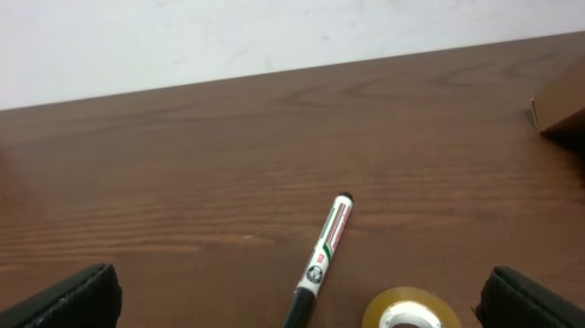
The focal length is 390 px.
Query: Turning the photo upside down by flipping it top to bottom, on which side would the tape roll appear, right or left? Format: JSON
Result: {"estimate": "right"}
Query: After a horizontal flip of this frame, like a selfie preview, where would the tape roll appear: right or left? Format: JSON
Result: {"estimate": "left"}
